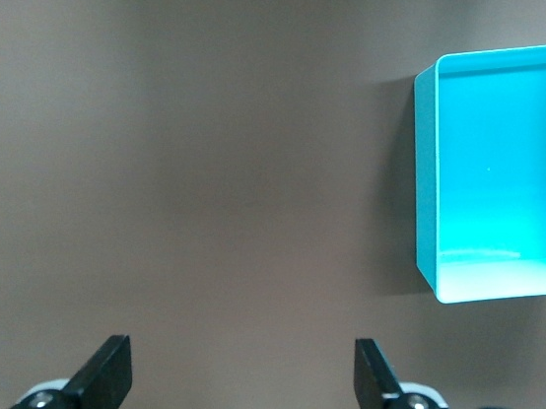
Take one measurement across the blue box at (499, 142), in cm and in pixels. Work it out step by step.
Real size ≈ 32.1 cm
Edge pixels: (499, 50), (499, 297)
Apparent size = 297 - 50 = 247 px
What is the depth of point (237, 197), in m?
0.587
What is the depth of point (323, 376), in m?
0.656
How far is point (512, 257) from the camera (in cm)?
60.5
